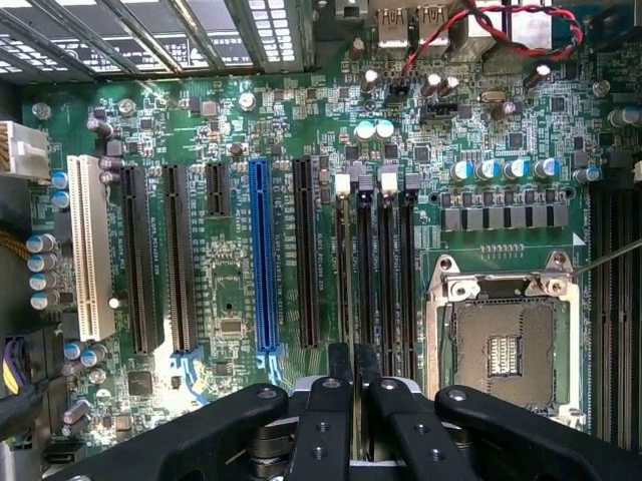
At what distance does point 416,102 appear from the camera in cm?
19.1

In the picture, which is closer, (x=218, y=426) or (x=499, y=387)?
(x=218, y=426)

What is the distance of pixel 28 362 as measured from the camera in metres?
0.173

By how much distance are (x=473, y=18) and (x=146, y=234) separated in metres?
0.176

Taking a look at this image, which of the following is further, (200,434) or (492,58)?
(492,58)

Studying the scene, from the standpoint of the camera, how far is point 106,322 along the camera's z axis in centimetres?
18.9

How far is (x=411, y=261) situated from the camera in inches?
7.57

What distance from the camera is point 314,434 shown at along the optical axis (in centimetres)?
8.2

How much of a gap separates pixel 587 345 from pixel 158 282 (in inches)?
8.58

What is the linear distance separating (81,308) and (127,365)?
3.9cm

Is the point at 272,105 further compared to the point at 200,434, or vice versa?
the point at 272,105

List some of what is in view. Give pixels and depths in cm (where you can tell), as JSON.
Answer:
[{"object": "green motherboard", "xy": [231, 291], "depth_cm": 19.8}, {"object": "processor socket", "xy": [501, 347], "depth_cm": 19.6}, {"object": "ram", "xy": [349, 302]}]

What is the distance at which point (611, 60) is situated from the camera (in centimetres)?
19.0

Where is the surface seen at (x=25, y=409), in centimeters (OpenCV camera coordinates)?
(-10.8, 6.0, 14.3)

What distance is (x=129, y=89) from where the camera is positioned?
0.629 ft

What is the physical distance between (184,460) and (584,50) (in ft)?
0.773

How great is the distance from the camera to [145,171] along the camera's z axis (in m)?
0.194

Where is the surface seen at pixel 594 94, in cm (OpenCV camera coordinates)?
(13.4, -7.4, 19.1)
